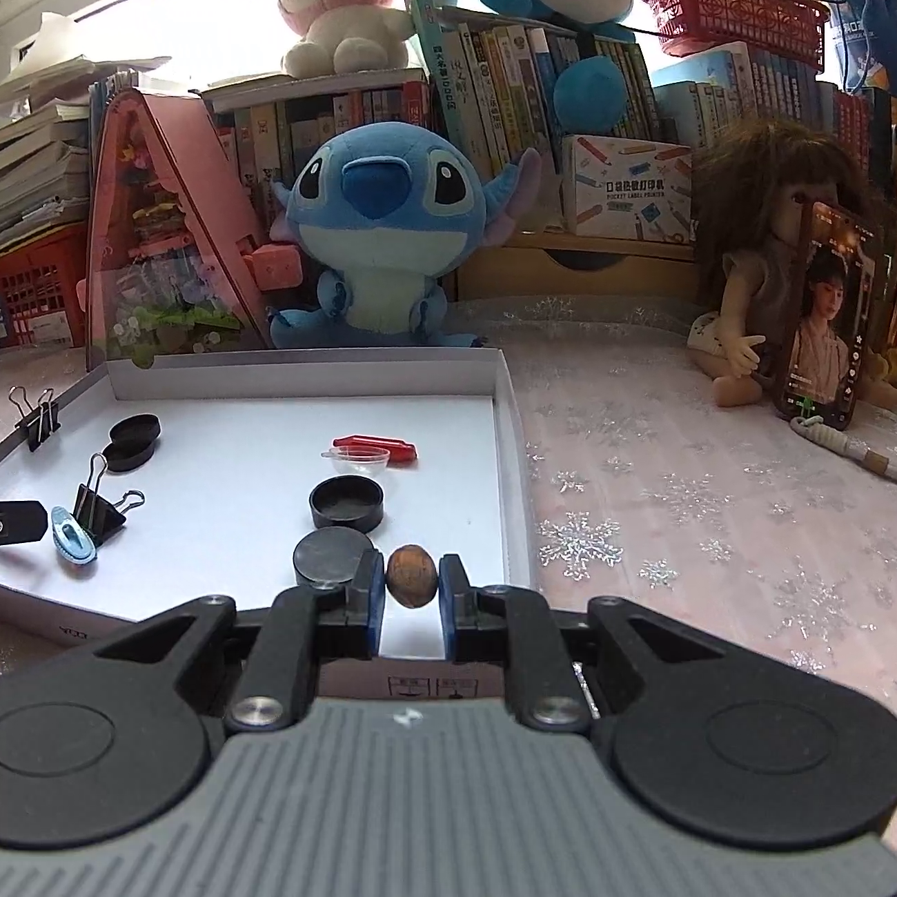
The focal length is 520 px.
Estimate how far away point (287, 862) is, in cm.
3.3
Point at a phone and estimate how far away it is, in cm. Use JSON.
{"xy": [827, 318], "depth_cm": 27.3}
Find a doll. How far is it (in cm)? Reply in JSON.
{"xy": [762, 277], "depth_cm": 32.3}
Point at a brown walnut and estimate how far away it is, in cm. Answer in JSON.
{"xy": [411, 575], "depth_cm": 13.5}
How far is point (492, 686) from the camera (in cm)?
13.4
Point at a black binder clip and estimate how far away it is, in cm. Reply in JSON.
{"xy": [99, 515], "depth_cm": 21.6}
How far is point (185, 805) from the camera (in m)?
0.038
